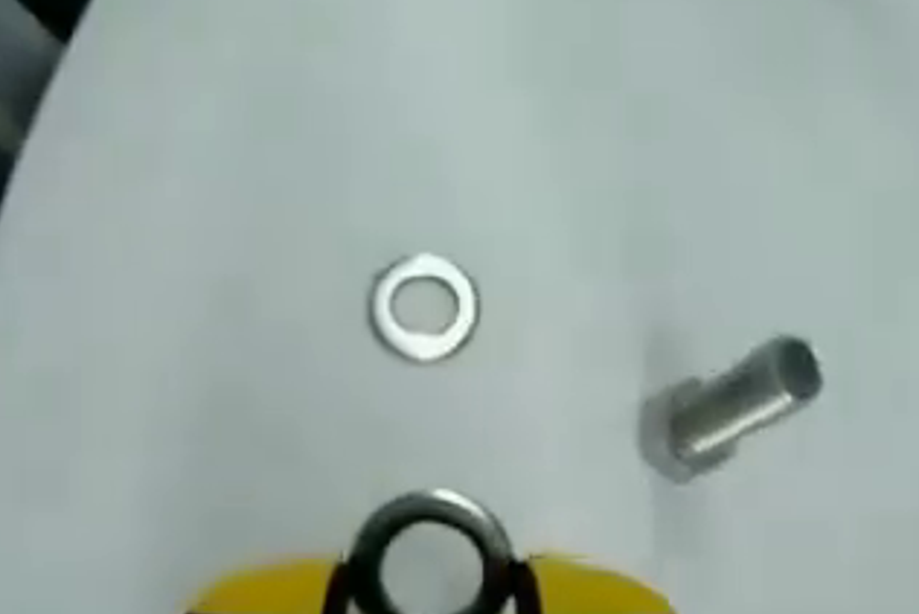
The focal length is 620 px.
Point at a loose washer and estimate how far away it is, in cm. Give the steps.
Position in the image: (426, 309)
Edges: (370, 308), (478, 308)
Span in the image = 478 - 370 = 108 px
True span: about 3.4 cm
Distance = focal length * true span / span in the image = 620 * 3.4 / 108 = 19.5 cm
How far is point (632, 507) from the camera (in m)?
0.17
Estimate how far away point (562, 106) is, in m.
0.24
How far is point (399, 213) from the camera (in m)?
0.21
